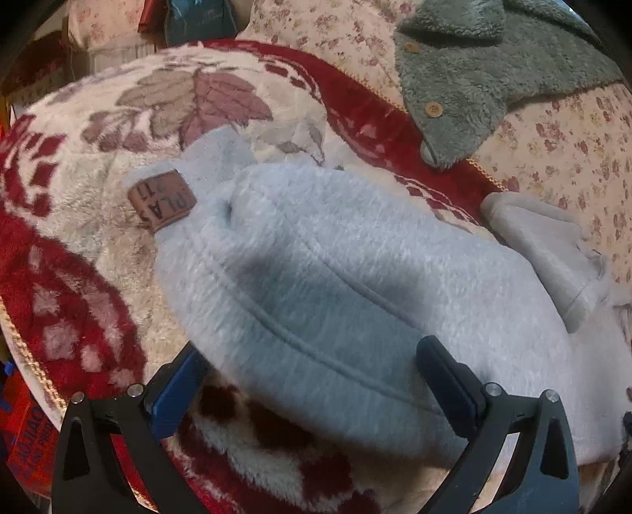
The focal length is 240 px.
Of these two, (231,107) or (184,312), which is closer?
(184,312)

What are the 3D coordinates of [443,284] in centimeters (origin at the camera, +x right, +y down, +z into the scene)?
(7.9, 1.1, 13.3)

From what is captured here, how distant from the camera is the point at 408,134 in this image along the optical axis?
296mm

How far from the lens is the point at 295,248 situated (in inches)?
4.45

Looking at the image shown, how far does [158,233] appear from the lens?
0.349ft

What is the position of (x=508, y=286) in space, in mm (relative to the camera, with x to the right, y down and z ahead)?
(148, 15, 141)

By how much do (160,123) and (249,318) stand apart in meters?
0.17

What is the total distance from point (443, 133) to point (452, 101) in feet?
0.19

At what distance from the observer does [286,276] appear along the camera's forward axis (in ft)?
0.35

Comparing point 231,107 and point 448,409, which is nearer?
point 448,409

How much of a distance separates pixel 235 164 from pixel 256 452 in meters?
0.17

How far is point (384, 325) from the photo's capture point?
0.11 m

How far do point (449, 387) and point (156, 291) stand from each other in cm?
17.0

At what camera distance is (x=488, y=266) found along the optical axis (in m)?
0.15

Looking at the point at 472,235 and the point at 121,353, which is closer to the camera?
the point at 121,353

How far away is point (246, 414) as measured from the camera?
9.7 centimetres

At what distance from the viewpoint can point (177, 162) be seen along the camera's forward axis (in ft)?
0.42
